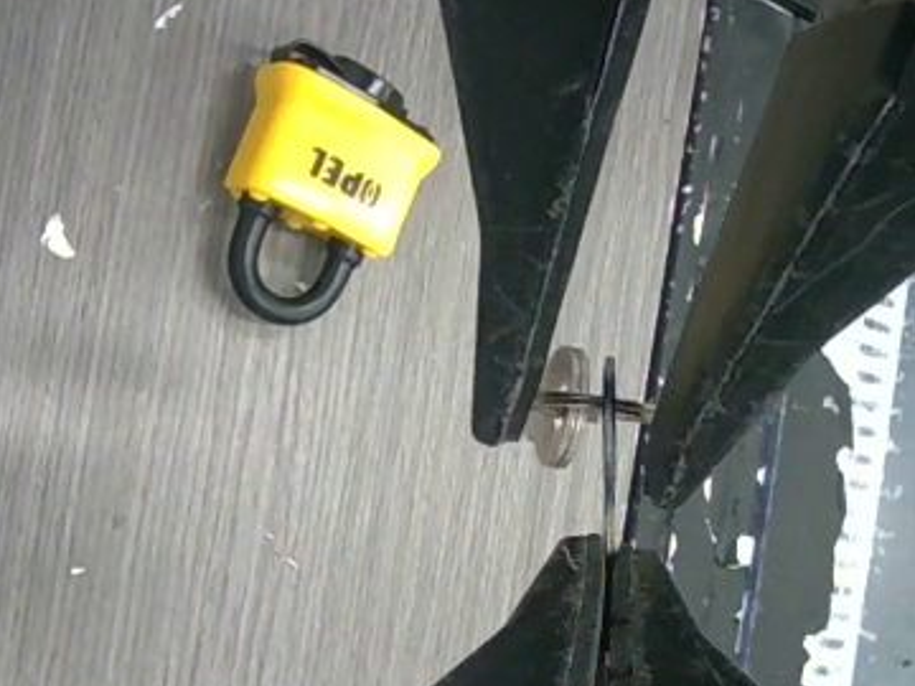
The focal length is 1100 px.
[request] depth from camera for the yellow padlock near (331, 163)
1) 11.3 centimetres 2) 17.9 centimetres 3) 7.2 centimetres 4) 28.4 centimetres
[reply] 4)
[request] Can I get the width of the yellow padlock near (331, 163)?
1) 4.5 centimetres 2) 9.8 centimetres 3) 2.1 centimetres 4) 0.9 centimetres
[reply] 1)
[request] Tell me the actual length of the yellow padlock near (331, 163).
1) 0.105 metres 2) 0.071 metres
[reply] 2)
